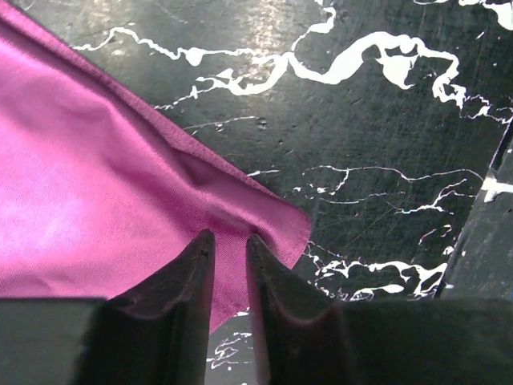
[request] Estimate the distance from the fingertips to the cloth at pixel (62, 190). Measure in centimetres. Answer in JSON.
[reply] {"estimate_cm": 7.8}
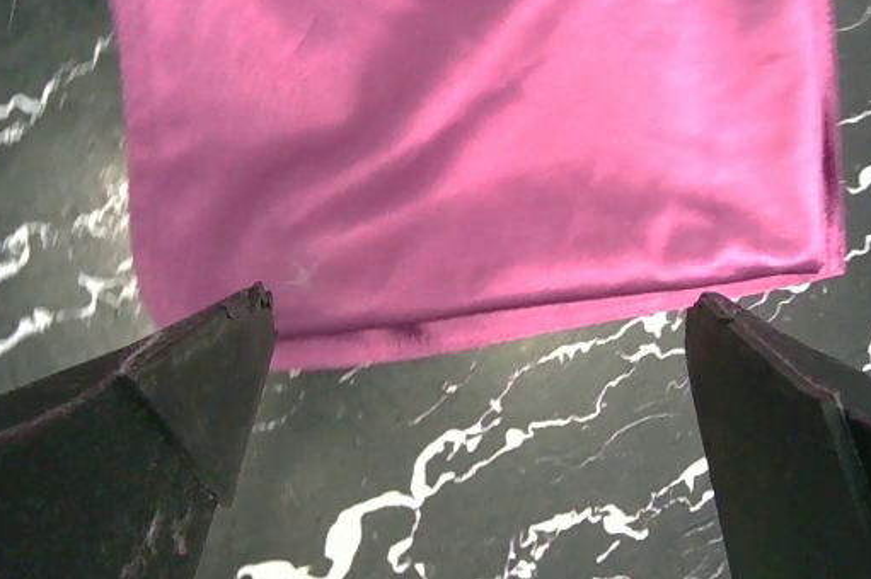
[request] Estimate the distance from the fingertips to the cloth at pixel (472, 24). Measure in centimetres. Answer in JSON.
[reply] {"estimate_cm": 12.9}
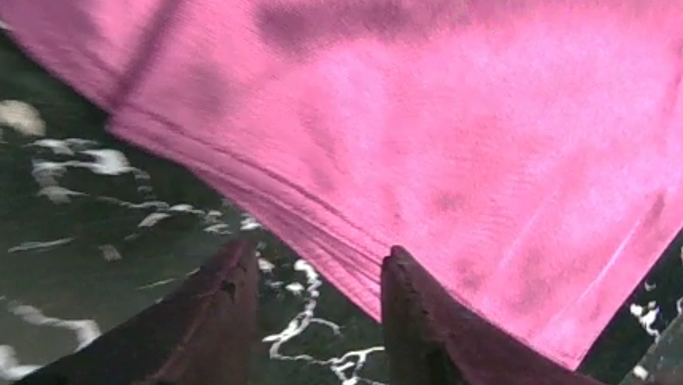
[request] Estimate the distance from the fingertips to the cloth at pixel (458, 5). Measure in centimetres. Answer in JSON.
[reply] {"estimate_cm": 7.7}
